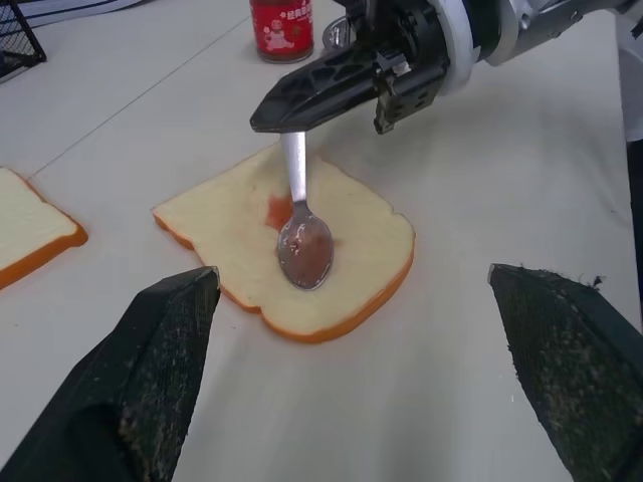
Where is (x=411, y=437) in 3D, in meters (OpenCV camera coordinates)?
(0.037, 0.078, 0.160)

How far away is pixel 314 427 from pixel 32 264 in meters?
0.187

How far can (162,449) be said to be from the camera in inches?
2.61

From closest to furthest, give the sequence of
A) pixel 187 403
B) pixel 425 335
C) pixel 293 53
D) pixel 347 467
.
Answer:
pixel 187 403
pixel 347 467
pixel 425 335
pixel 293 53

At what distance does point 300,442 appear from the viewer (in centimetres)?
16.1

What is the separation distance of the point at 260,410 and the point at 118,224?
15.5cm

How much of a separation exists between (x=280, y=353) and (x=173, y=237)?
0.105m

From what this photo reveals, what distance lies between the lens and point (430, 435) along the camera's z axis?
6.32 inches

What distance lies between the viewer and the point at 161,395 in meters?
0.067

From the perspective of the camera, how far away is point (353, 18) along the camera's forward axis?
213mm

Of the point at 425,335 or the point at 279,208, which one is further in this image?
the point at 279,208

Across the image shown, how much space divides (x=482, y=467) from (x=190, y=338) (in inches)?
5.19

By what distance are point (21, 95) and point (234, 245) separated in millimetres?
312

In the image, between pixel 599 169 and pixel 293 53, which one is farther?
pixel 293 53

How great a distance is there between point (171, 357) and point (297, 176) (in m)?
0.170

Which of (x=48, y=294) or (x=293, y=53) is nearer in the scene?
(x=48, y=294)

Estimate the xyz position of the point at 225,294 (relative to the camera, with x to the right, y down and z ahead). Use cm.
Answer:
(-4.9, 2.6, 20.7)

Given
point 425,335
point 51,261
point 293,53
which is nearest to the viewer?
point 425,335

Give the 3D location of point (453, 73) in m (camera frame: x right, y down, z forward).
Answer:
(0.067, -0.087, 0.199)

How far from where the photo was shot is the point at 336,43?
1.224 feet

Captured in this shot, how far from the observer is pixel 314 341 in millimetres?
188

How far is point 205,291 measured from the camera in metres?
0.093

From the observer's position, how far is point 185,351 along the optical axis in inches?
3.08
